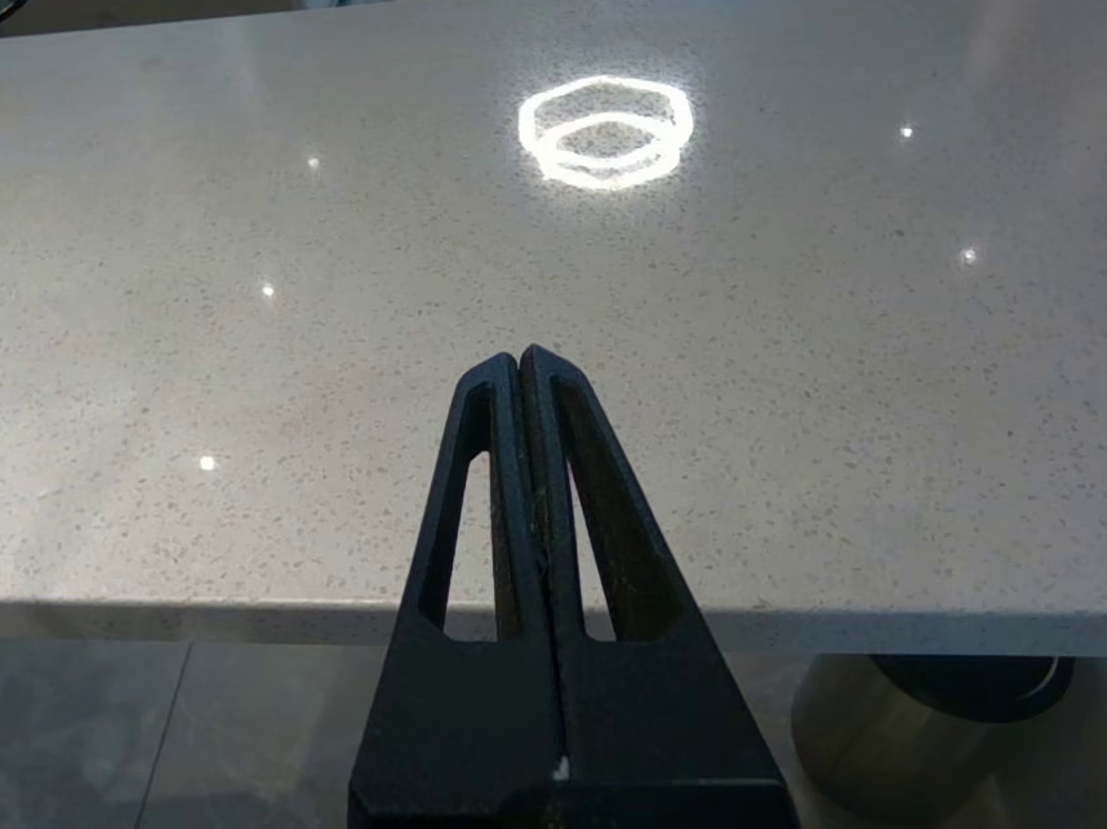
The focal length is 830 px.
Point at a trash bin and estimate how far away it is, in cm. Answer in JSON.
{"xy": [906, 720], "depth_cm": 82.8}
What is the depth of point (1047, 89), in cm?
52.0
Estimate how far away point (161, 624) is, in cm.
35.5
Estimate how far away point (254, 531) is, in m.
0.366
